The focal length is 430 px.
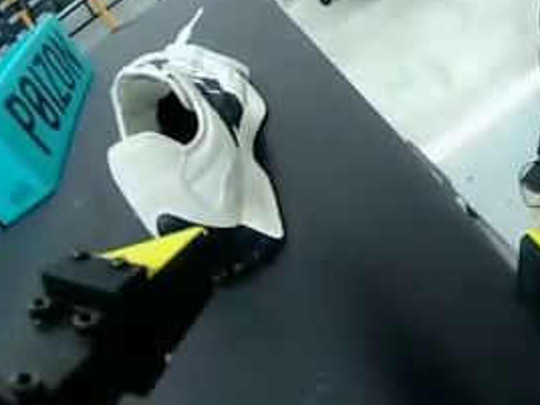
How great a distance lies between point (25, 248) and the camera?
502 mm

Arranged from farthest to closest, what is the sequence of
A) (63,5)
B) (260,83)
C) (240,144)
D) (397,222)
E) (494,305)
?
(63,5) → (260,83) → (240,144) → (397,222) → (494,305)

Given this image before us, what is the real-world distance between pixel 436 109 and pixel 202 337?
50.01 inches

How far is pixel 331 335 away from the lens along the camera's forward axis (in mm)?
243

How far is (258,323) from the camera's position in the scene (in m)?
0.273

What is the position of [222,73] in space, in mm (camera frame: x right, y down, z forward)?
(-48, -122, 399)

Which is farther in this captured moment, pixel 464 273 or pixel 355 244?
pixel 355 244

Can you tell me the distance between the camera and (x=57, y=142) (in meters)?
0.607

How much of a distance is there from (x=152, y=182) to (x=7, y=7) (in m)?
3.191

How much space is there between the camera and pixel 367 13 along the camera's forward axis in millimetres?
1944

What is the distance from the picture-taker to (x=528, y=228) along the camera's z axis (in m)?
0.834

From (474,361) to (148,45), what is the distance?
0.765 meters

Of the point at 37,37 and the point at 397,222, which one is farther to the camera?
the point at 37,37

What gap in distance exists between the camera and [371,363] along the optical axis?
0.220 meters

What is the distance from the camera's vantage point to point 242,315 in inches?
11.18

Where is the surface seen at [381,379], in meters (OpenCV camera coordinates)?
(0.054, 0.099, 0.211)

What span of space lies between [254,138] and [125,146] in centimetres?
17.5

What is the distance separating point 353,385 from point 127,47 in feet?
2.700

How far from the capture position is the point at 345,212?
294 mm

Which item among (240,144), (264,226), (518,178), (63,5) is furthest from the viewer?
(63,5)

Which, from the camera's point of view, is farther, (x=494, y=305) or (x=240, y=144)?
(x=240, y=144)

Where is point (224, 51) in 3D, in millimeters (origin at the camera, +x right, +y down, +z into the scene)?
(-67, -205, 561)

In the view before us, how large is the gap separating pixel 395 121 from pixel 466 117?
253 mm
